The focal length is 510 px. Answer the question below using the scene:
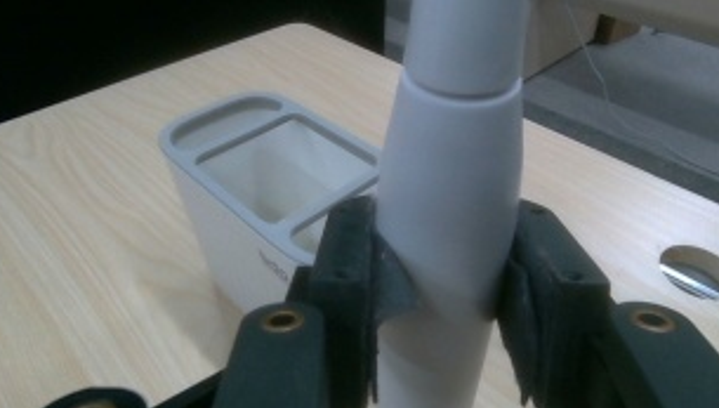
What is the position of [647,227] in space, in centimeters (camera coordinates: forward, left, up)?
(37.4, -21.8, -1.8)

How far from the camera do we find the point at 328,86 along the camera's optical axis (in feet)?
1.798

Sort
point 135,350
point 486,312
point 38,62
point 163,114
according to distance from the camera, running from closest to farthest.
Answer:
point 486,312
point 135,350
point 163,114
point 38,62

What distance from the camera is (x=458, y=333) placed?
93 millimetres

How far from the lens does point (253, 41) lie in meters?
0.636

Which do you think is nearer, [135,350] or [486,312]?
[486,312]

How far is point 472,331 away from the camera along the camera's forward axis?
0.307ft

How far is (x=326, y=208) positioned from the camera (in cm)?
23.1

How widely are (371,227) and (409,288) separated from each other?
1.3 cm

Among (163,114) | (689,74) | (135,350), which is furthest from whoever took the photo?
(689,74)

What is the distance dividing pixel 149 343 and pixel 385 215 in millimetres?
276

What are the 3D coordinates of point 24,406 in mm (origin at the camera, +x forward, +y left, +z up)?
(288, 182, -111)

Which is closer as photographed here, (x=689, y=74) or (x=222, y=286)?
(x=222, y=286)

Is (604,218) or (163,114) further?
(163,114)

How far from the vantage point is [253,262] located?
0.827 ft

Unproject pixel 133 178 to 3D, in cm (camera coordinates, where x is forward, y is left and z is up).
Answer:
(43.7, 18.8, 2.2)

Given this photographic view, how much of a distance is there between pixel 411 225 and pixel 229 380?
37 millimetres

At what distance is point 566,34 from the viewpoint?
2.036 m

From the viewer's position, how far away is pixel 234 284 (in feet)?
1.001

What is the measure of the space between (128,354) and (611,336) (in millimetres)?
306

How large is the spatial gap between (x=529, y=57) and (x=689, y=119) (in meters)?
0.616

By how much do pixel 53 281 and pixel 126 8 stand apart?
81.4 cm

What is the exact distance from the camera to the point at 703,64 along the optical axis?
2082 mm
